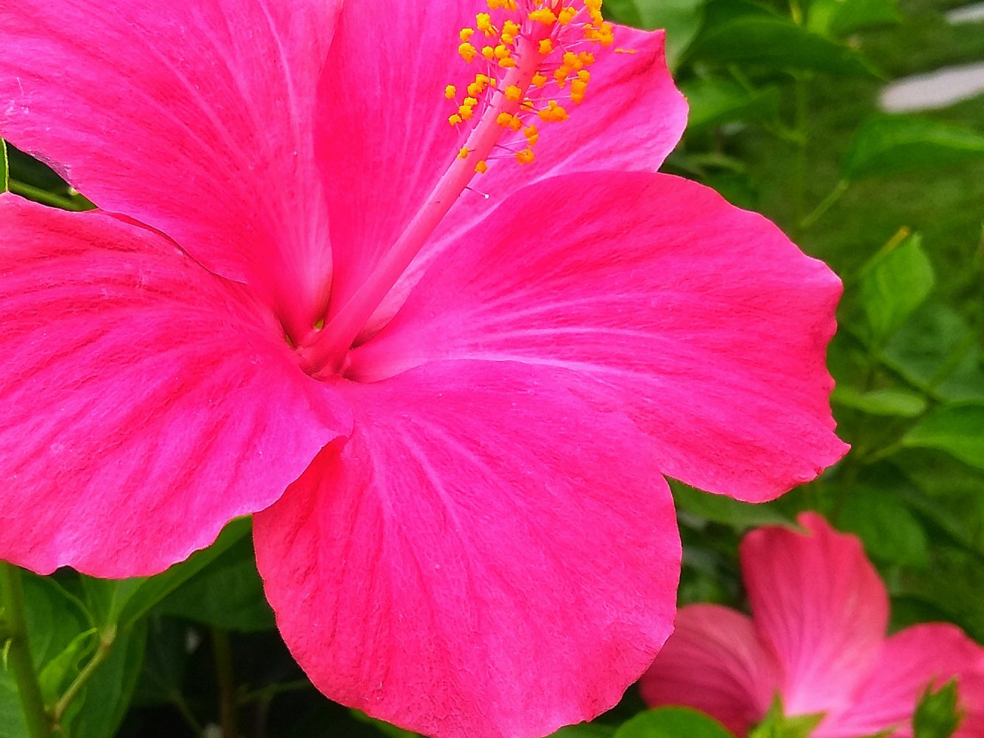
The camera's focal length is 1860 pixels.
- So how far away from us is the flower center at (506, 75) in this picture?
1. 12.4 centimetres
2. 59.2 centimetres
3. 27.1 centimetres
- 3
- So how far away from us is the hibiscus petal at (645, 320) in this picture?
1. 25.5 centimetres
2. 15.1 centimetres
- 1
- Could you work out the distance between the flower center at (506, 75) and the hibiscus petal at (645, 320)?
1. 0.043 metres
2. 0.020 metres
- 1
